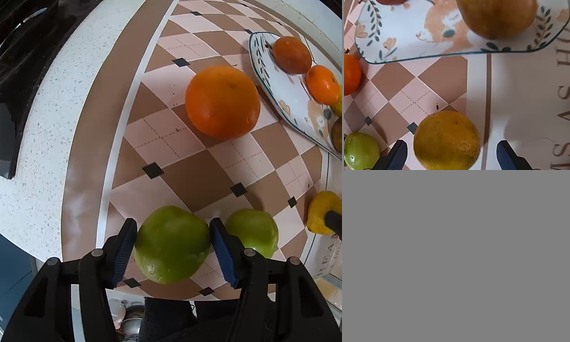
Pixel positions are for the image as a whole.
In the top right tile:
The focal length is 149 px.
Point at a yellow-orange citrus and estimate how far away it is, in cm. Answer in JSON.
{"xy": [446, 141], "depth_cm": 10.0}
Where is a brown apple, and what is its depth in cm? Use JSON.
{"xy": [496, 4], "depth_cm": 8.0}
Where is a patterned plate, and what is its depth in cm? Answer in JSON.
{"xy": [409, 35], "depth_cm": 16.2}
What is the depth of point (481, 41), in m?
0.129
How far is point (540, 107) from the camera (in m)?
0.126
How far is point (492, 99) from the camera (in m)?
0.141
